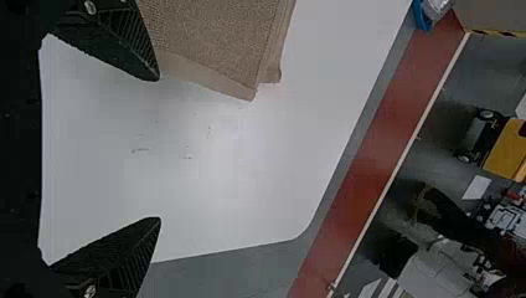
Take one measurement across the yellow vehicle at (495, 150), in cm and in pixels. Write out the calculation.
Physical span: about 74.2 cm
Opposite edges: (489, 170), (508, 116)
Span in pixels = sqrt((508 - 489)^2 + (170 - 116)^2) = 57 px
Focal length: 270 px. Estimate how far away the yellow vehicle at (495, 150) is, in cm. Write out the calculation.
Distance = focal length * physical span / span in pixels = 270 * 74.2 / 57 = 351.5 cm
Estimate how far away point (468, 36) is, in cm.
249.1
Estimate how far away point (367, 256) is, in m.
3.302
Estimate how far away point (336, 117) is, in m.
0.402
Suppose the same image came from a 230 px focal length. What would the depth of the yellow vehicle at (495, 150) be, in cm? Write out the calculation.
Distance = focal length * physical span / span in pixels = 230 * 74.2 / 57 = 299.4 cm
